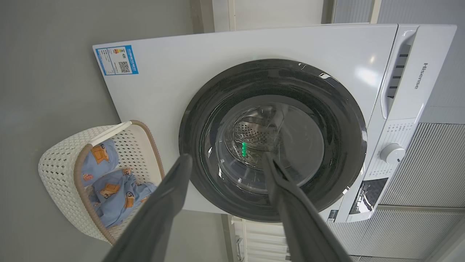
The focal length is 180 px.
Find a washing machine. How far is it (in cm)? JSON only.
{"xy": [309, 94], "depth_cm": 38.0}
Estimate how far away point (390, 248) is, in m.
1.67
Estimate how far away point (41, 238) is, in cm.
33.2
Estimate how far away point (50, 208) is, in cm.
35.2
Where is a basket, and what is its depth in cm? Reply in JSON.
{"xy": [62, 159], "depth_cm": 31.6}
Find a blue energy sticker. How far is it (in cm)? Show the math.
Pixel: (117, 59)
Edges: (115, 46), (118, 74)
Apparent size = √((118 - 115)² + (74 - 46)²) = 28 px
Real size ≈ 6.5 cm
Depth = focal length × real size / apparent size = 180 × 6.5 / 28 = 41.8 cm
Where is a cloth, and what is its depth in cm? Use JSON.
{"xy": [100, 161], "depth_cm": 40.5}
